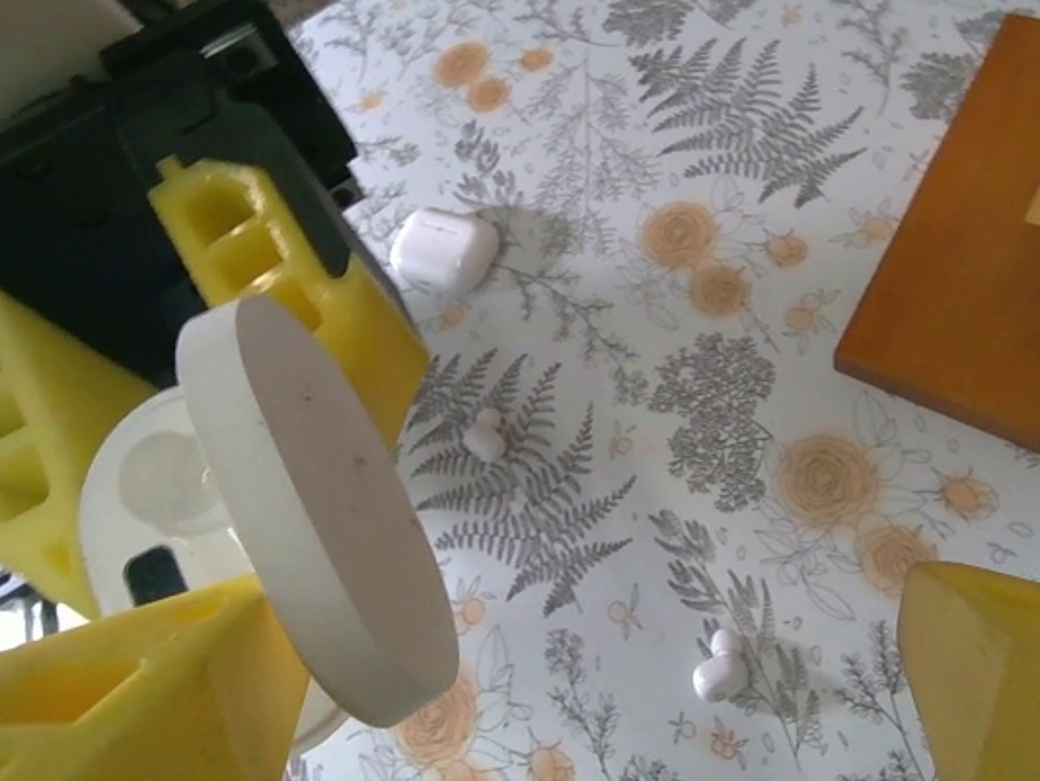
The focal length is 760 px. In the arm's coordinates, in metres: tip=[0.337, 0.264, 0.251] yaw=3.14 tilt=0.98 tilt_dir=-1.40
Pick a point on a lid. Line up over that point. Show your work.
Lid: at (320, 511)
Where the gripper would land: (756, 702)
Offset right in the picture ≈ -0.030 m
Offset up in the picture ≈ 0.009 m
Picture right, in the arm's axes = (cos(yaw), sin(yaw)) = (cos(3.14), sin(3.14)) = (-1.000, 0.002)
Picture up, in the arm's axes = (-sin(yaw), cos(yaw)) = (-0.002, -1.000)
Move = offset right × picture right + offset up × picture up = -0.030 × (-1.000, 0.002) + 0.009 × (-0.002, -1.000) = (0.030, -0.009) m
New position = tip + move = (0.337, 0.264) + (0.030, -0.009) = (0.367, 0.255) m
Length of the move = √(0.030² + (-0.009)²) = 0.031 m
Lined up already (within 0.02 m)? 0.031 ≥ 0.02, so no
